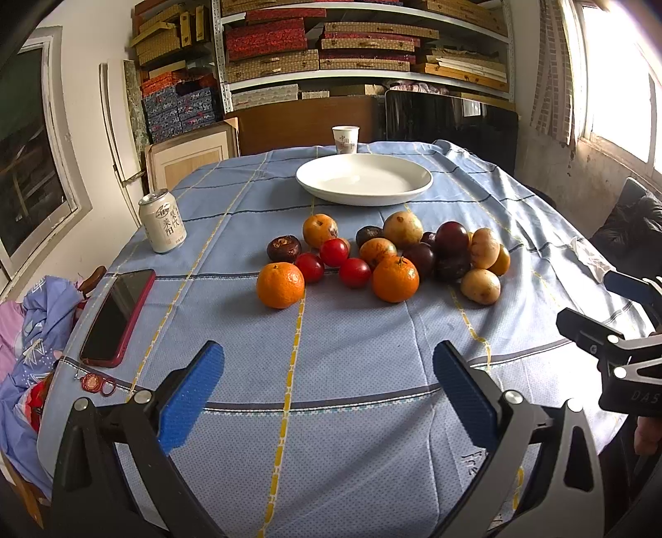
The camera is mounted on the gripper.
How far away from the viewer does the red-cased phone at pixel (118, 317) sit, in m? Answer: Approx. 0.233 m.
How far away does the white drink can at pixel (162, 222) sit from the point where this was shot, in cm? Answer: Approx. 31.6 cm.
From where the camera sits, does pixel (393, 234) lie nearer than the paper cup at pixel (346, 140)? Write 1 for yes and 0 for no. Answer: 1
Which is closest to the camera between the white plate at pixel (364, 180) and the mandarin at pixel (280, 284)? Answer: The mandarin.
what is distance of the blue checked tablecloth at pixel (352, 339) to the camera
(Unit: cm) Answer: Approx. 20.8 cm.
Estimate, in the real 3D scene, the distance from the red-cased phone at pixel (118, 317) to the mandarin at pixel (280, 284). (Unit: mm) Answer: Approx. 220 mm.
